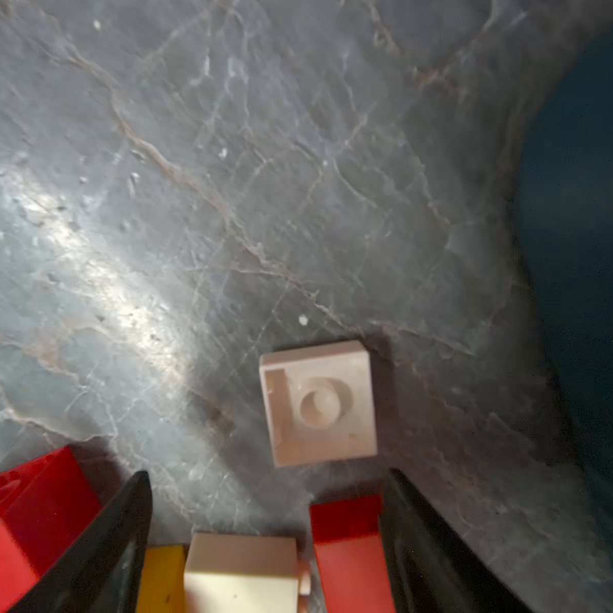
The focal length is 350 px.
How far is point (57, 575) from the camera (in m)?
0.06
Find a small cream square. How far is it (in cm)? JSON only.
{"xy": [315, 381], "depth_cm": 10.0}
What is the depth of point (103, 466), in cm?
12.5
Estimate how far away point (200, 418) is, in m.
0.12
